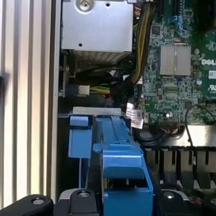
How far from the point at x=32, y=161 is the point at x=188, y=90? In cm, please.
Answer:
about 25.3 centimetres
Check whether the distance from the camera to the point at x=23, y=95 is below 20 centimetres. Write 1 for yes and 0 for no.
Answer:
0
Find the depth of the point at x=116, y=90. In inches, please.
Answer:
about 12.7 inches
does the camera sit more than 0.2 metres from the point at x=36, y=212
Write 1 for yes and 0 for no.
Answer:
0
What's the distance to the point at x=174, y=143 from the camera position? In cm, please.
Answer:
about 41.6 centimetres
